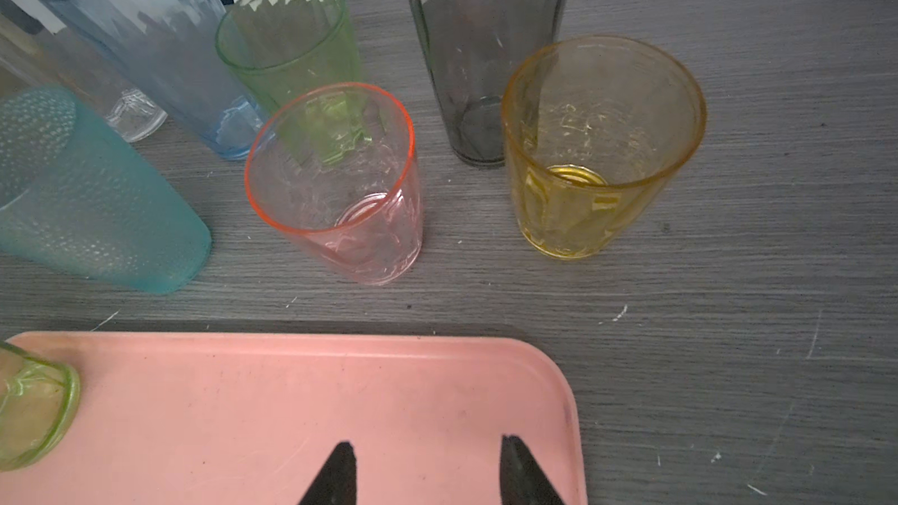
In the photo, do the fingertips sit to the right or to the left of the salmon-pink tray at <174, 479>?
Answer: right
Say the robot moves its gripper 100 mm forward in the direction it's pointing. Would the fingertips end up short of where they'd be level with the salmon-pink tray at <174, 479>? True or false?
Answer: false
